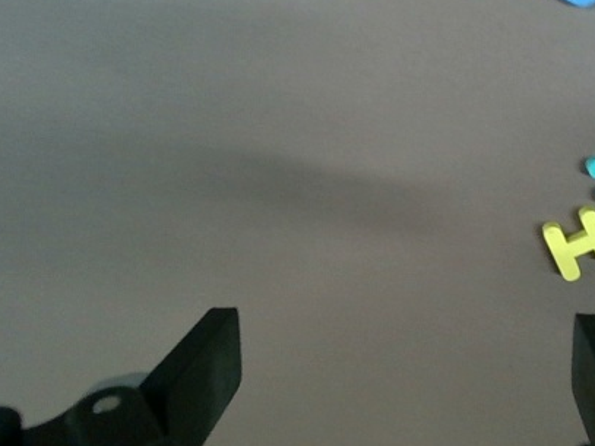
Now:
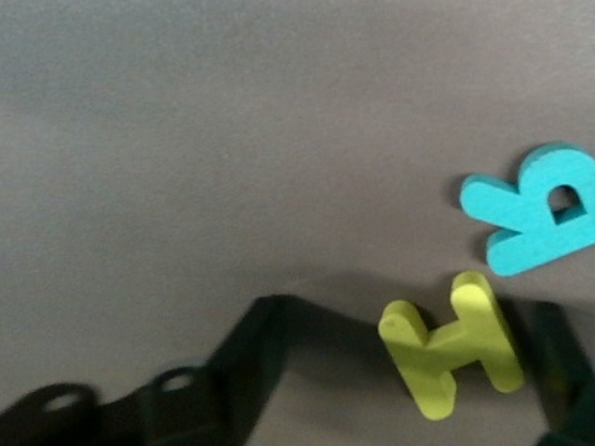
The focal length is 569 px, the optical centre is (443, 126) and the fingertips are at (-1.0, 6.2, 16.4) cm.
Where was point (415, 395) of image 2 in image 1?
[560, 267]
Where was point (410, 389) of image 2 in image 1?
[557, 264]
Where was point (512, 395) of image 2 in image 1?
out of view
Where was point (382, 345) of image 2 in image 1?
[543, 243]
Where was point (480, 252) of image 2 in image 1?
out of view
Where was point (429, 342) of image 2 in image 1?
[567, 242]
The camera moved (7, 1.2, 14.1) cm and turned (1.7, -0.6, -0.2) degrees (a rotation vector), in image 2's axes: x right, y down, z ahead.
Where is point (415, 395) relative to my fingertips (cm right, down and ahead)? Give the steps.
Same point in image 1: (560, 267)
Lens distortion: small
Corrected for the turn = (560, 267) rotated by (-1.7, 0.6, 0.2) degrees = (567, 286)
Shift in x = 567 − 415 = 152 px
Pixels from centre = 567 − 443 = 124 px
Depth = (focal length × move right − pixels from centre × move ahead) / shift = (569 × 7 − 124 × 14.1) / 152 = (3983 − 1748.4) / 152 = 2234.6 / 152 = 14.7 cm
Right of the camera = (x − centre x) × depth / focal length = (415 − 443) × 14.7 / 569 = -0.7 cm
Down from the camera = (y − centre y) × depth / focal length = (395 − 126) × 14.7 / 569 = 6.9 cm
From the fingertips = (right, down, depth) − fingertips = (-0.7, 6.9, 14.7) − (-1.0, 6.2, 16.4) = (0.3, 0.7, -1.7) cm
Would closing now pinch that exact spot? yes
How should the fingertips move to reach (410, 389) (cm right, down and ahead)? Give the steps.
Same point in image 1: (557, 264)
Lens distortion: small
Corrected for the turn = (557, 264) rotated by (-1.7, 0.6, 0.2) degrees = (564, 283)
Shift in x = 564 − 410 = 154 px
Pixels from centre = 564 − 443 = 121 px
Depth = (focal length × move right − pixels from centre × move ahead) / shift = (569 × 7 − 121 × 14.1) / 154 = (3983 − 1706.1) / 154 = 2276.9 / 154 = 14.8 cm
Right of the camera = (x − centre x) × depth / focal length = (410 − 443) × 14.8 / 569 = -0.9 cm
Down from the camera = (y − centre y) × depth / focal length = (389 − 126) × 14.8 / 569 = 6.8 cm
From the fingertips = (right, down, depth) − fingertips = (-0.9, 6.8, 14.8) − (-1.0, 6.2, 16.4) = (0.1, 0.6, -1.6) cm
Would closing now pinch that exact spot? yes
